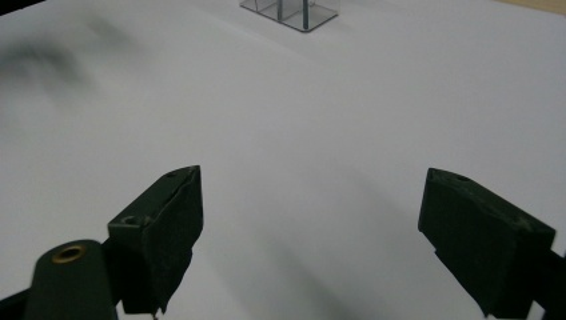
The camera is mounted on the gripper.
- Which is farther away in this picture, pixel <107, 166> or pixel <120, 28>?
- Pixel <120, 28>
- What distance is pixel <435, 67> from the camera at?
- 25.8 cm
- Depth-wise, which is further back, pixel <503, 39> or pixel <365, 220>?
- Pixel <503, 39>
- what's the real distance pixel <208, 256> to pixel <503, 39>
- 32.3 cm
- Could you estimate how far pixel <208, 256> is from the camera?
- 17.4 cm
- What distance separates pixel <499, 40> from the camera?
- 27.2 cm
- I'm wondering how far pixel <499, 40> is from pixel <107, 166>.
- 36.8 cm
